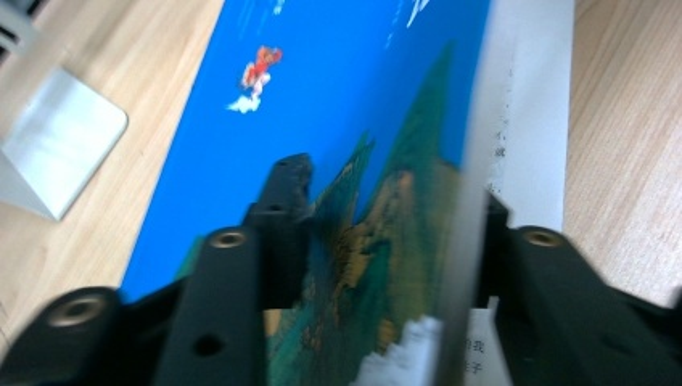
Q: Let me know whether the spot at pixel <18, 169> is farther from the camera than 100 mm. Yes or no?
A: Yes.
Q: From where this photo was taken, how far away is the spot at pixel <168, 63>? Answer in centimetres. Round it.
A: 24 cm or so.
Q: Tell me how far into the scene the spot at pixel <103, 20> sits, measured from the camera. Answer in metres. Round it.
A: It's roughly 0.30 m from the lens.
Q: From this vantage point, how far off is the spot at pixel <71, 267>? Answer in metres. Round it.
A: 0.21 m, roughly.
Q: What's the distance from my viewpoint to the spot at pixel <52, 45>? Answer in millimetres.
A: Close to 319 mm.
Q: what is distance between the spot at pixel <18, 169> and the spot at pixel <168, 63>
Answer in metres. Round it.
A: ~0.15 m
